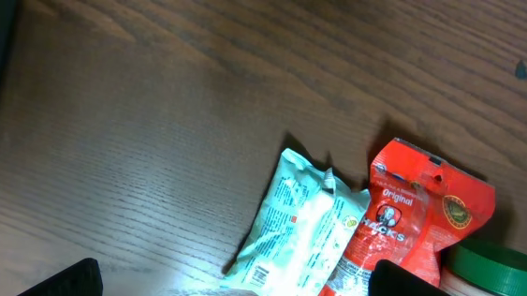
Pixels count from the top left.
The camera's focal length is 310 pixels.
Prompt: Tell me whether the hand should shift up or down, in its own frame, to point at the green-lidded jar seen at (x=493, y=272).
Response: Move down.

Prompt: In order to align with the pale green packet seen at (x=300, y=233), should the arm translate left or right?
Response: Right, I think.

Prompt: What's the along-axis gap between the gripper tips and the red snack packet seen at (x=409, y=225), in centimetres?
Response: Something like 12.0 centimetres.

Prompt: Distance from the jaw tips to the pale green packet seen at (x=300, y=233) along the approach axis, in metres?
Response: Roughly 0.123 metres ahead of the tips.

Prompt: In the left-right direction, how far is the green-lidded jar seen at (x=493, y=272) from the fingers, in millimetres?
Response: Estimate: 195 millimetres to the right.

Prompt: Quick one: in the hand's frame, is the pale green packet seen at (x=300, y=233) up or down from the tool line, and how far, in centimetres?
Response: The gripper should go 8.0 centimetres down.

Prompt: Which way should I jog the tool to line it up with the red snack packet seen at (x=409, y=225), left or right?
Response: Right, that's it.

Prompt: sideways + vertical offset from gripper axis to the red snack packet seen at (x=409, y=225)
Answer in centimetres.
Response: It's 13.6 centimetres to the right and 6.9 centimetres down.

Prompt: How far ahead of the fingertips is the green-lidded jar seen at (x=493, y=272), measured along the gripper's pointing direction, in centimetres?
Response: Still 9.8 centimetres.

